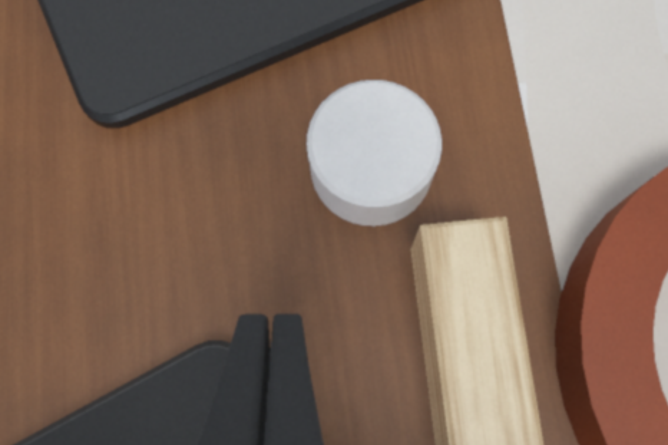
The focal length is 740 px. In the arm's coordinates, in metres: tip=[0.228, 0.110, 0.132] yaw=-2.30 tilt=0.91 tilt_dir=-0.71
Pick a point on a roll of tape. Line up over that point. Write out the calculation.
Roll of tape: pixel (621, 336)
Spot straight below the gripper: (298, 361)
Error right in the image ≈ 0.079 m
Error up in the image ≈ 0.003 m
Image right, in the arm's axes = (cos(yaw), sin(yaw)) = (cos(-2.30), sin(-2.30)) = (-0.666, -0.746)
Image up, in the arm's axes = (-sin(yaw), cos(yaw)) = (0.746, -0.666)
Move = error right × image right + error up × image up = 0.079 × (-0.666, -0.746) + 0.003 × (0.746, -0.666) = (-0.050, -0.061) m
New position = tip + move = (0.228, 0.110) + (-0.050, -0.061) = (0.178, 0.049) m
Length of the move = √((-0.050)² + (-0.061)²) = 0.079 m
Lined up before moving (within 0.02 m)? 0.079 ≥ 0.02, so no
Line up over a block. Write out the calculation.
Block: pixel (476, 352)
Spot straight below the gripper: (298, 361)
Error right in the image ≈ 0.042 m
Error up in the image ≈ -0.001 m
Image right, in the arm's axes = (cos(yaw), sin(yaw)) = (cos(-2.30), sin(-2.30)) = (-0.666, -0.746)
Image up, in the arm's axes = (-sin(yaw), cos(yaw)) = (0.746, -0.666)
Move = error right × image right + error up × image up = 0.042 × (-0.666, -0.746) + (-0.001) × (0.746, -0.666) = (-0.029, -0.031) m
New position = tip + move = (0.228, 0.110) + (-0.029, -0.031) = (0.199, 0.079) m
Length of the move = √((-0.029)² + (-0.031)²) = 0.042 m
Lined up before moving (within 0.02 m)? 0.042 ≥ 0.02, so no
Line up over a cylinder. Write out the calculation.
Cylinder: pixel (373, 151)
Spot straight below the gripper: (298, 361)
Error right in the image ≈ 0.021 m
Error up in the image ≈ 0.051 m
Image right, in the arm's axes = (cos(yaw), sin(yaw)) = (cos(-2.30), sin(-2.30)) = (-0.666, -0.746)
Image up, in the arm's axes = (-sin(yaw), cos(yaw)) = (0.746, -0.666)
Move = error right × image right + error up × image up = 0.021 × (-0.666, -0.746) + 0.051 × (0.746, -0.666) = (0.024, -0.050) m
New position = tip + move = (0.228, 0.110) + (0.024, -0.050) = (0.252, 0.060) m
Length of the move = √(0.024² + (-0.050)²) = 0.055 m
Lined up before moving (within 0.02 m)? 0.055 ≥ 0.02, so no
